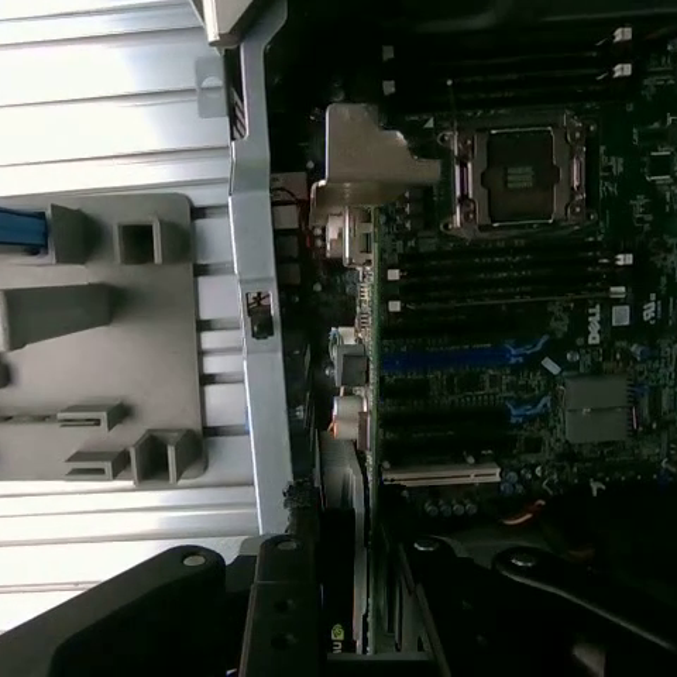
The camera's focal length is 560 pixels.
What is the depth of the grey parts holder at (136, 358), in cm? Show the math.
Actual size ≈ 20.6 cm
Edges: (40, 197), (59, 478)
Apparent size = √((59 - 40)² + (478 - 197)²) = 282 px
Depth = focal length · actual size / apparent size = 560 · 20.6 / 282 = 40.9 cm
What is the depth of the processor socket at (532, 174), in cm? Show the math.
Actual size ≈ 8.5 cm
Edges: (454, 176), (585, 173)
Apparent size = √((585 - 454)² + (176 - 173)²) = 131 px
Depth = focal length · actual size / apparent size = 560 · 8.5 / 131 = 36.3 cm
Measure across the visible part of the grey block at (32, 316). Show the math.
Actual size ≈ 2.8 cm
Edges: (30, 287), (34, 341)
Apparent size = √((34 - 30)² + (341 - 287)²) = 54 px
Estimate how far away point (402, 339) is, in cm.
37.8
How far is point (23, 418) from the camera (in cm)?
40.1
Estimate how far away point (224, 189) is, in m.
0.39
